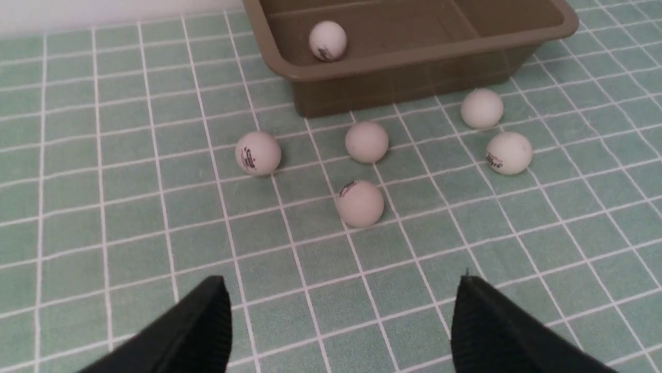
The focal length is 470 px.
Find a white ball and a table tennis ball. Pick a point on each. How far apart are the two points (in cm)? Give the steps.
White ball: at (258, 148), depth ~ 39.5 cm
Table tennis ball: at (359, 198), depth ~ 37.5 cm
Offset in the image plane ~ 9.4 cm
Depth offset = 39.5 - 37.5 = 2.0 cm
Straight-line distance = sqrt(offset in the image plane**2 + depth offset**2) = sqrt(9.4**2 + 2.0**2) = 9.6 cm
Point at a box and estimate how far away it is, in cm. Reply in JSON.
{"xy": [469, 45], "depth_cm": 40.9}
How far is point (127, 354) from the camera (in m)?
0.079
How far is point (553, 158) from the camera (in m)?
0.462
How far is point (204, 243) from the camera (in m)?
0.381
